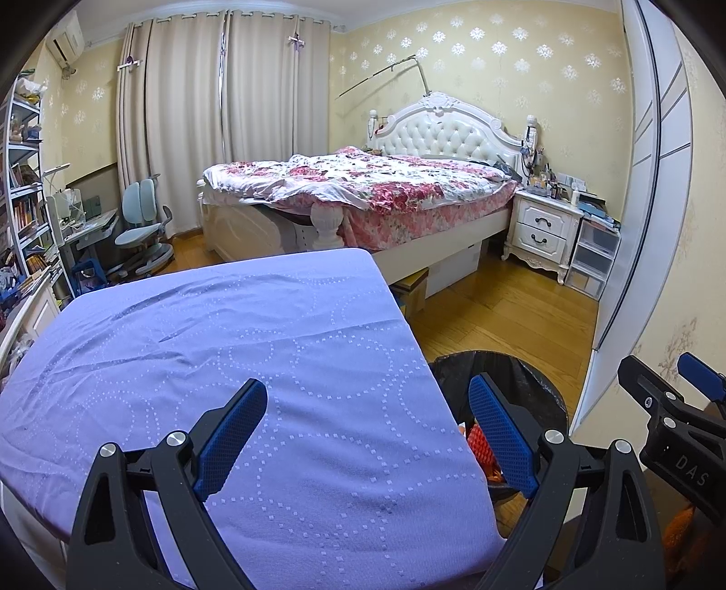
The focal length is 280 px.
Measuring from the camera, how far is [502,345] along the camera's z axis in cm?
115.6

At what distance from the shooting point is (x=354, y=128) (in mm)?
2970

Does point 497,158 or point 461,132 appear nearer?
point 497,158

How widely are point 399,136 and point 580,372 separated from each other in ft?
8.721

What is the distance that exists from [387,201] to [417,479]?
0.830 meters

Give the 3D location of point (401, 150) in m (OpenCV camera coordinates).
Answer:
(0.377, -1.609, 2.569)

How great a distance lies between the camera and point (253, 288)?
40.9 cm

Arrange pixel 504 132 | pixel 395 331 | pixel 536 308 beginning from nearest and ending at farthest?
pixel 395 331
pixel 536 308
pixel 504 132

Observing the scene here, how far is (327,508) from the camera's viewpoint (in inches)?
6.15

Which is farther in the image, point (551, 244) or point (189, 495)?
point (551, 244)

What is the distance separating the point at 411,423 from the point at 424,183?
3.477ft

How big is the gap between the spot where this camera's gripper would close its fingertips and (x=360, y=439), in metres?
0.106

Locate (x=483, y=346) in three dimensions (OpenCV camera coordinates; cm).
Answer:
(52.9, 18.0, 115.5)

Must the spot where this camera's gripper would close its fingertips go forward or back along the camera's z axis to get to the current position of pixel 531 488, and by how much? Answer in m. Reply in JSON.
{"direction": "back", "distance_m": 0.076}

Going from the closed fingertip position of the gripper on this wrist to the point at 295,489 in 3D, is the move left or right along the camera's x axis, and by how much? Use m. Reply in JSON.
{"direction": "left", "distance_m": 0.051}

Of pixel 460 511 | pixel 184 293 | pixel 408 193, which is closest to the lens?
pixel 460 511

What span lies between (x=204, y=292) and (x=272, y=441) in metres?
0.308

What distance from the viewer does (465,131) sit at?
2.000m

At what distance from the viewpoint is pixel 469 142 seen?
6.645ft

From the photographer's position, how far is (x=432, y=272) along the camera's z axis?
135.6 cm

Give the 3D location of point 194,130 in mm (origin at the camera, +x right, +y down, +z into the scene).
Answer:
(-1667, -1717, 1942)

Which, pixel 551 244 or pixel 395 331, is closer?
pixel 395 331

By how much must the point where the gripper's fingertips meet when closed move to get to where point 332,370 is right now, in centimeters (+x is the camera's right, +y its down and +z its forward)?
(-3.2, 3.0, 14.1)

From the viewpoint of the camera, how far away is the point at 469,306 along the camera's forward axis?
4.643 feet

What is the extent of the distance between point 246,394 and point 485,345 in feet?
4.014

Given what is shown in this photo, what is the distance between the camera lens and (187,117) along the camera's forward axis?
1.820m

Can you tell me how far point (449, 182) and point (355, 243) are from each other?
2.379ft
